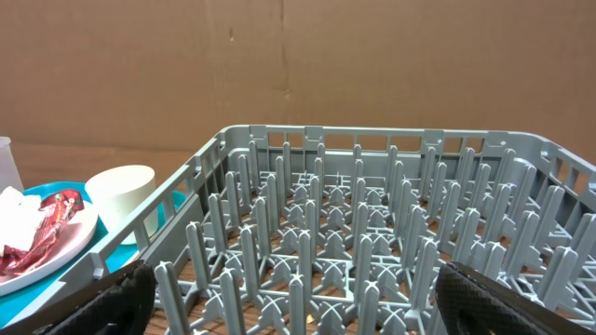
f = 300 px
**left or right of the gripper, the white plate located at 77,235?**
left

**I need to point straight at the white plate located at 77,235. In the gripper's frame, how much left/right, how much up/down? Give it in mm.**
280 left, then 169 down

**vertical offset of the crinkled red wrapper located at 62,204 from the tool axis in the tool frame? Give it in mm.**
137 down

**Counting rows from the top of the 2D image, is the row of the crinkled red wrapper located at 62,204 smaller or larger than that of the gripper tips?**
smaller

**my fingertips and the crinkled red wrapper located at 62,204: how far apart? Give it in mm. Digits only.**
426

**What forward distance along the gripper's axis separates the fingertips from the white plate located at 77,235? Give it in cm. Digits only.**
24

